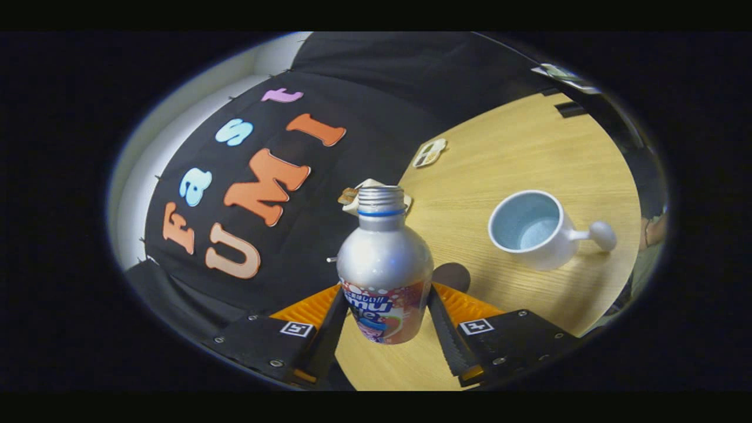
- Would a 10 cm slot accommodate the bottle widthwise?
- Yes.
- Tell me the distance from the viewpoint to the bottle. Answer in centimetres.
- 10.0 cm.
